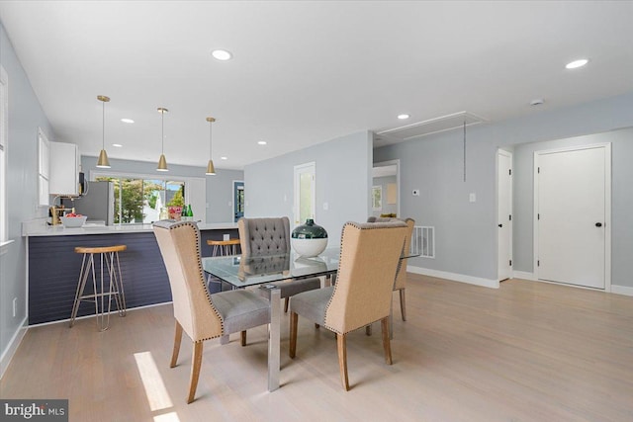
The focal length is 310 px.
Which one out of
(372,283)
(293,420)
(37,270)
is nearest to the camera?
(293,420)

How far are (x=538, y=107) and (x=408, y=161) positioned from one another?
2.16m

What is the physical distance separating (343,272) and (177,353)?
1.33m

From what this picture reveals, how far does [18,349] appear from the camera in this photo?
241cm

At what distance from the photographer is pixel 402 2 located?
1846mm

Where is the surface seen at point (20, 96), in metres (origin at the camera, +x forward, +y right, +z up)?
(2.67, -2.54, 0.98)

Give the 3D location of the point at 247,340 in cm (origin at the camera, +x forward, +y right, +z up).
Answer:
(269, -59, -112)

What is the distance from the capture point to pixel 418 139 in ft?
17.7

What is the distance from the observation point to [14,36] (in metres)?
2.22

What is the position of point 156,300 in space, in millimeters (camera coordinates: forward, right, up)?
(3598, -1846, -1040)

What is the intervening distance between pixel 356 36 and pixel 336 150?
3.15 meters

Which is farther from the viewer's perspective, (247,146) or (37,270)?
(247,146)

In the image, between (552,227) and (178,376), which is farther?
(552,227)

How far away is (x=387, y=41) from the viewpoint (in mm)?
2260

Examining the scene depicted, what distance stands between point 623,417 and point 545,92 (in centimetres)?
291

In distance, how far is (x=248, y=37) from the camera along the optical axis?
2.21 metres

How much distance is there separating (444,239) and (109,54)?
4.82 m

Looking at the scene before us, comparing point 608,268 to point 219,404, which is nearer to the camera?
point 219,404

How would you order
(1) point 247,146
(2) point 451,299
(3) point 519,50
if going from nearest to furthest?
(3) point 519,50 < (2) point 451,299 < (1) point 247,146

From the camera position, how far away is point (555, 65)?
264cm

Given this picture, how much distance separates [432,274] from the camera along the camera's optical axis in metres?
5.23

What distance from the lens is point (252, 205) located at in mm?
7855

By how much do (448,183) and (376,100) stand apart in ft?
7.31
